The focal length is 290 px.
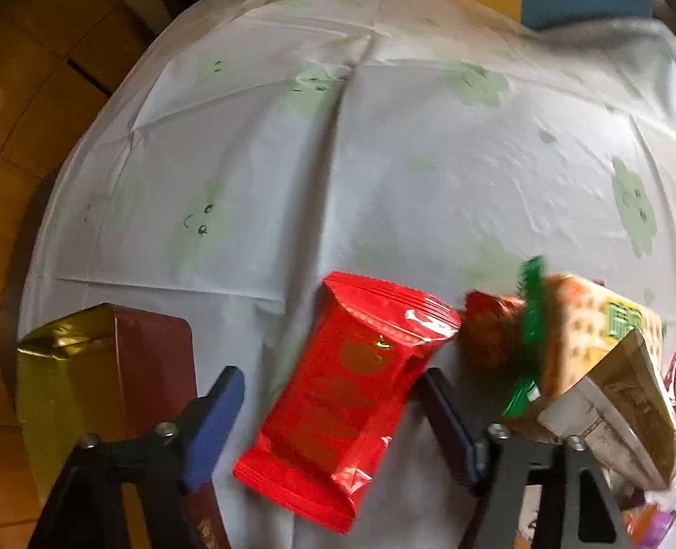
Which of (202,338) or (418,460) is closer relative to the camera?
(418,460)

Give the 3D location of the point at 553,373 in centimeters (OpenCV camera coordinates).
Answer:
(7.6, 3.3, 7.8)

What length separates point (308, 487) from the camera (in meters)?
0.10

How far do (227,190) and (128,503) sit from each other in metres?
0.26

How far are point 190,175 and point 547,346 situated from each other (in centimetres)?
23.4

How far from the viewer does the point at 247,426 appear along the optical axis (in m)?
0.13

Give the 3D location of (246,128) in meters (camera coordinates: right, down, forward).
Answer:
(-0.065, -0.106, 0.186)

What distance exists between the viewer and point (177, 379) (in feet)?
0.44

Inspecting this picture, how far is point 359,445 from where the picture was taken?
0.10m

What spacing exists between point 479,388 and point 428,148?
4.95 inches

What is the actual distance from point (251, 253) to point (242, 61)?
250 millimetres

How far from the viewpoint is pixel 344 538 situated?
0.10 m

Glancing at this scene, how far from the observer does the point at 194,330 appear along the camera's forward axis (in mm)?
154

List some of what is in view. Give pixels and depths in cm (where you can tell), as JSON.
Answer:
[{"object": "red packet", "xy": [352, 397], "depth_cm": 10.8}, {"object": "gold box", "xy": [67, 378]}, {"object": "white cloth", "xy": [380, 150], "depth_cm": 15.3}]

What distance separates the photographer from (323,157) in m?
0.16

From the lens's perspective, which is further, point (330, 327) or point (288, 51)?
point (288, 51)

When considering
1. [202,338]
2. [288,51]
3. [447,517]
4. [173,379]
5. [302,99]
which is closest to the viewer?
[447,517]

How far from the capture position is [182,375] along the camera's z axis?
138 mm
